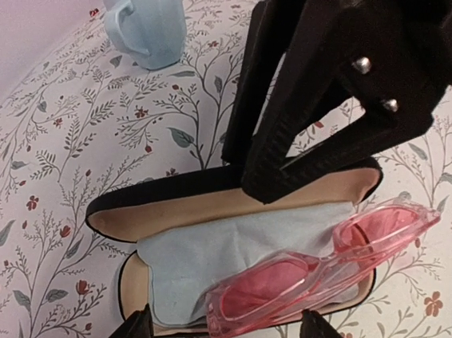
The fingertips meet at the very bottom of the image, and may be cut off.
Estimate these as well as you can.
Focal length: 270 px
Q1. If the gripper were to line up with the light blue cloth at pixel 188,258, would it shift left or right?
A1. Hmm, left.

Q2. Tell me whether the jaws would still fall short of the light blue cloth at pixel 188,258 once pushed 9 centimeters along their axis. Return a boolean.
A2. False

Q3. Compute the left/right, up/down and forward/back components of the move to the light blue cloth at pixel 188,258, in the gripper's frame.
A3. Move 2.3 centimeters left, 2.4 centimeters down and 6.8 centimeters forward.

